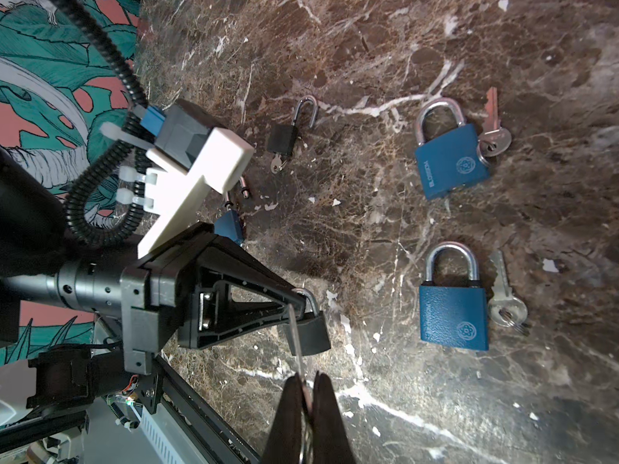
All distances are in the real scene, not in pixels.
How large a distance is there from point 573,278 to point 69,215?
28.5 centimetres

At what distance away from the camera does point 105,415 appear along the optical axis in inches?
21.60

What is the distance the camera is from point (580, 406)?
134 mm

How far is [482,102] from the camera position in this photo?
0.176 metres

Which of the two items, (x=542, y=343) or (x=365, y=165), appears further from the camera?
(x=365, y=165)

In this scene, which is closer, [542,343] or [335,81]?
[542,343]

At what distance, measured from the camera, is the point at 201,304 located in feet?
0.549

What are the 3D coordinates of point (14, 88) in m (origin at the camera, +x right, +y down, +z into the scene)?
(-0.601, -0.274, 0.526)

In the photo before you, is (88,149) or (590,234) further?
(88,149)

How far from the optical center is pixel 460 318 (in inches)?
6.22

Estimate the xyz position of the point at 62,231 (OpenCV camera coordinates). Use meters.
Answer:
(-0.152, 0.000, 0.157)

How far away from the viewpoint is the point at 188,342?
17.2 centimetres

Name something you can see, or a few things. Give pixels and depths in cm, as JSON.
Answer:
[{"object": "small black padlock", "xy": [312, 335], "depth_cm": 19.1}]

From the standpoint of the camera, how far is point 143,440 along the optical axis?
1.396 feet

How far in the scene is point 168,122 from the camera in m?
0.145

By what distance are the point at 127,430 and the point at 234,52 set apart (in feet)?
2.081

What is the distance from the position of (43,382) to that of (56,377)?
0.047 ft

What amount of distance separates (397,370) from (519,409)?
7.0 cm
